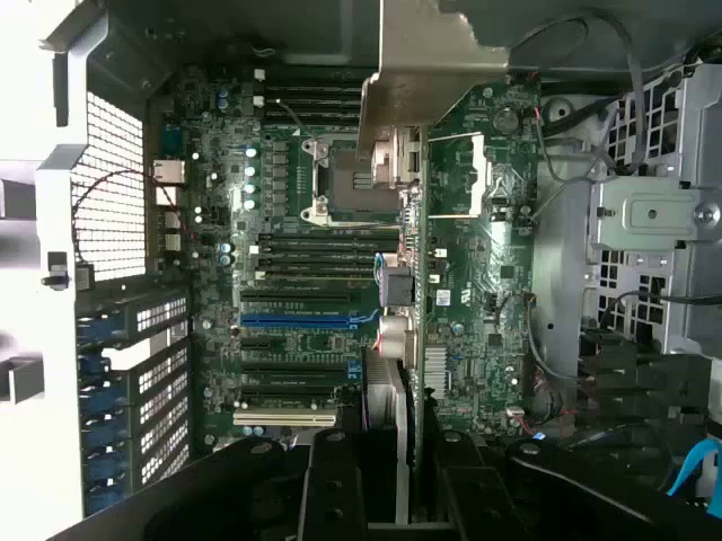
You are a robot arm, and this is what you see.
Check if the point at column 543, row 406 is closer to camera than the gpu at column 404, row 338.
no
What depth does the camera see the point at column 212, row 405 at, in centimeters?
Roughly 38.1 centimetres.
Give the depth of the point at column 615, row 290 relative to the camera. (in centimeters)
Close to 37.3 centimetres.
The point at column 601, row 129 closer than 28 centimetres to the lens?
no
Camera distance of the point at column 149, row 512, in centimeters?
I'd say 7.7 centimetres.
The point at column 326, row 414 is how far from the camera, in centimeters?
The depth is 37.2 centimetres.
